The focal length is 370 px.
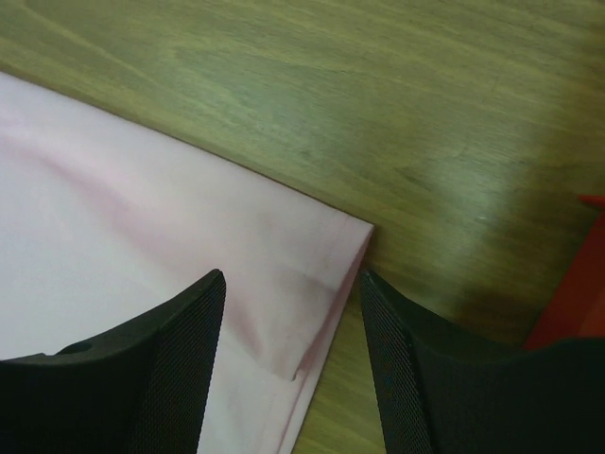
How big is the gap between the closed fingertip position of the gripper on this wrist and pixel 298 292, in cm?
4.6

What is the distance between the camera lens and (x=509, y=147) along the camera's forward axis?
163mm

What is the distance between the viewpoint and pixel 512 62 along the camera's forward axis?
159 mm

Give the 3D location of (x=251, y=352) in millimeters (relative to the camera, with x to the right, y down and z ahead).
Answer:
(-29, 68, 205)

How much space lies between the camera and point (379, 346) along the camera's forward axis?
0.363 feet

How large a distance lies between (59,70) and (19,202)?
0.281 ft

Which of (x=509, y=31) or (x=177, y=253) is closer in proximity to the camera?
(x=509, y=31)

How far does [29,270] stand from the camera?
0.773 ft

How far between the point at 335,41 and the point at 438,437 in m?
0.17

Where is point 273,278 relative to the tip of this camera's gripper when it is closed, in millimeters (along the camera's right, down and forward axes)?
(-10, 6, 46)

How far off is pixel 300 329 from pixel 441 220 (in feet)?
0.30

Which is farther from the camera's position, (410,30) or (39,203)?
(39,203)

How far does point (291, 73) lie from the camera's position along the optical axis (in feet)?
0.60

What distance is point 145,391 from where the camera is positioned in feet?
0.25

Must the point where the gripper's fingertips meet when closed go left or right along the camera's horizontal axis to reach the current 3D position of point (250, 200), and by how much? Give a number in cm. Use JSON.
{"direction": "left", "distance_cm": 2.3}

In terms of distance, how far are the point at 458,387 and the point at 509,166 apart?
0.14 m

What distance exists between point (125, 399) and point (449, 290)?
150mm

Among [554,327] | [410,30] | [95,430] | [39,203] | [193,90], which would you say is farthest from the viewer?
[39,203]

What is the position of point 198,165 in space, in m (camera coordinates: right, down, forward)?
(-0.056, -0.034, 0.197)

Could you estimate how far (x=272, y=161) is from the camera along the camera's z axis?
190 mm

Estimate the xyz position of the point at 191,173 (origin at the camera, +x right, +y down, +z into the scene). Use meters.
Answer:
(-0.061, -0.030, 0.199)

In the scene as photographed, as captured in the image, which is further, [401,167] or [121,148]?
[121,148]

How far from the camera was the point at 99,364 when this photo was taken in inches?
2.38

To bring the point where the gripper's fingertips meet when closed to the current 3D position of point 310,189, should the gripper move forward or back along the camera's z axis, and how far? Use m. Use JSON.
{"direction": "forward", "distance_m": 0.038}

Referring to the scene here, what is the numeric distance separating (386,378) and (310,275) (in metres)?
0.09

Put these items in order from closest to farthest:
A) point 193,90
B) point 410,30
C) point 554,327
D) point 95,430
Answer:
point 95,430, point 554,327, point 410,30, point 193,90

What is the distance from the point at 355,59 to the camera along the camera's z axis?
0.17m
